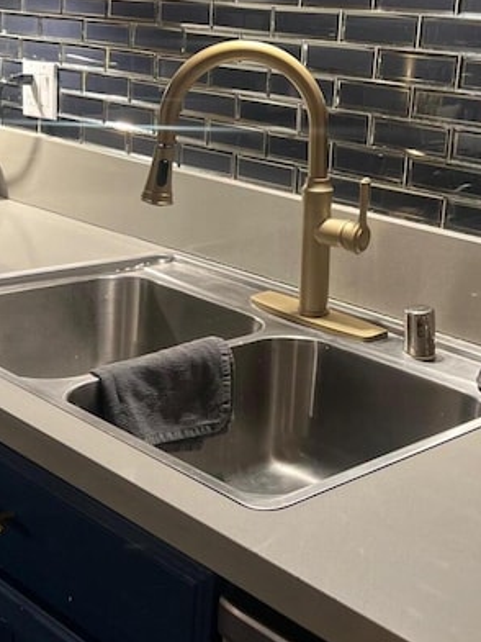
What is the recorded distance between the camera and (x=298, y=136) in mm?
1760

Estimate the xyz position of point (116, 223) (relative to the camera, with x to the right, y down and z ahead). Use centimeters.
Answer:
(-23, -19, 209)

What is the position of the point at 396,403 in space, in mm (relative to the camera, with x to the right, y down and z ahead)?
(207, 109, 1441)

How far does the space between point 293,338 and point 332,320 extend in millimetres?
70

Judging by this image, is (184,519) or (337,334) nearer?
(184,519)

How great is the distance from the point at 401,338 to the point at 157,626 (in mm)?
608

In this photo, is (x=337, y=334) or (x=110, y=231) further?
(x=110, y=231)

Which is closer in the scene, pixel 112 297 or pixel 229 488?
pixel 229 488

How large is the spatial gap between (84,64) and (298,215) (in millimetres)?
687

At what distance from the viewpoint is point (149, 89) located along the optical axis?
6.63 ft

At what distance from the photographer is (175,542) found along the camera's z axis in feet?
3.40

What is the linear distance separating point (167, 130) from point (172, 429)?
1.36 ft

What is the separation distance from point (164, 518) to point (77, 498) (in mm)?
159

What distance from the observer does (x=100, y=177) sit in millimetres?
2109

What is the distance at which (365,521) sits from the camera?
1010 mm

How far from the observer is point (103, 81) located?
6.95ft

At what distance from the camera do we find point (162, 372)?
4.69 feet

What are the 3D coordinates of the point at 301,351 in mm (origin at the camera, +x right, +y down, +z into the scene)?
(87, 42, 1543)

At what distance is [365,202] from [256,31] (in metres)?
0.45

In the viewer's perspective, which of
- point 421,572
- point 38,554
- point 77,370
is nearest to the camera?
point 421,572

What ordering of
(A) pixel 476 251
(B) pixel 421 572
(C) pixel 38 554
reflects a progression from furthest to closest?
(A) pixel 476 251 → (C) pixel 38 554 → (B) pixel 421 572

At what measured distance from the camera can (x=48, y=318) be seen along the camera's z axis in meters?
1.75

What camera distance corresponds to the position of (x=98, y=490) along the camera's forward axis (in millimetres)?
1117
